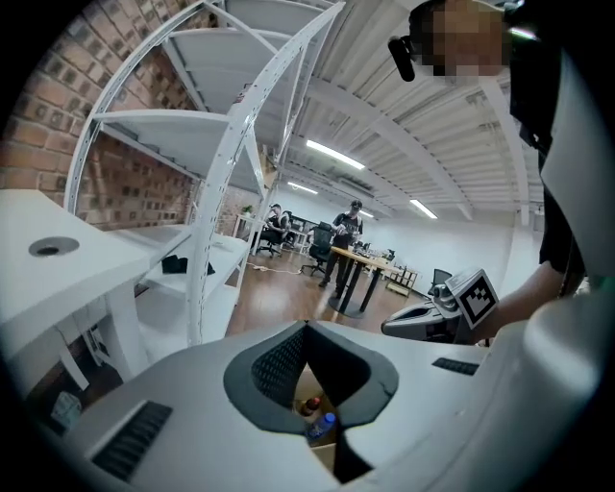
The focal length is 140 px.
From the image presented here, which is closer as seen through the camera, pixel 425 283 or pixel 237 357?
pixel 237 357

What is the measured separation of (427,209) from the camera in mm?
3149

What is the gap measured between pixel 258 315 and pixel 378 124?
2.949 metres

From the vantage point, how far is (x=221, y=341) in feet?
0.225

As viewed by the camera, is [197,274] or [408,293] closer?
[197,274]

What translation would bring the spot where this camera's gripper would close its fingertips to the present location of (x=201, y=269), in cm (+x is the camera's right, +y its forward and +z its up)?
(-21.4, 13.3, 0.5)

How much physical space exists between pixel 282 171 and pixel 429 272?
5.818 metres

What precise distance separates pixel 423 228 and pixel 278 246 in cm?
484.9

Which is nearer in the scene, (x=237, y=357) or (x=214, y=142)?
(x=237, y=357)

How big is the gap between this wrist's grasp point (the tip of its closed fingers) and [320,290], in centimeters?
227.3

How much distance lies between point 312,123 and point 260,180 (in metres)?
2.838

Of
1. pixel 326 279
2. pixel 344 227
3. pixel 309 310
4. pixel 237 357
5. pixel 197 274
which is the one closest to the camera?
pixel 237 357

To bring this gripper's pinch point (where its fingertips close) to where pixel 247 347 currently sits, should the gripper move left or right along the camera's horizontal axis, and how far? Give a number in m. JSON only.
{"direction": "left", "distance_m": 0.041}

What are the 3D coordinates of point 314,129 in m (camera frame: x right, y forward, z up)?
(0.153, 2.627, 2.475)

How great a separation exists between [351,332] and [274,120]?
3.311ft

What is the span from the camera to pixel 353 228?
2290 mm

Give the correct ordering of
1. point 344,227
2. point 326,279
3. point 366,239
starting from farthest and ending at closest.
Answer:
point 366,239, point 326,279, point 344,227

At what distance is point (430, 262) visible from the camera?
3.758 meters

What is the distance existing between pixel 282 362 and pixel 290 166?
17.083 ft

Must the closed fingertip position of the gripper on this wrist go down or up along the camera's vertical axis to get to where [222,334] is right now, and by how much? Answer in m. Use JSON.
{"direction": "down", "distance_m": 0.436}

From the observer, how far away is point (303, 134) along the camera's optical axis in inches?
114.57

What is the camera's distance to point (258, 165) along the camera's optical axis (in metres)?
0.482

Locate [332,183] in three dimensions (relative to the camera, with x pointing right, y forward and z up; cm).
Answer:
(85.1, 460.7, 206.5)

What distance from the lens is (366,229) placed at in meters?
5.321

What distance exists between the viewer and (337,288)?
237.8 centimetres

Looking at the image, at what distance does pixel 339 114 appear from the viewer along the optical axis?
2.016 metres

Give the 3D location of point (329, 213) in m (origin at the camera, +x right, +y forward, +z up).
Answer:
(0.780, 5.149, 1.115)
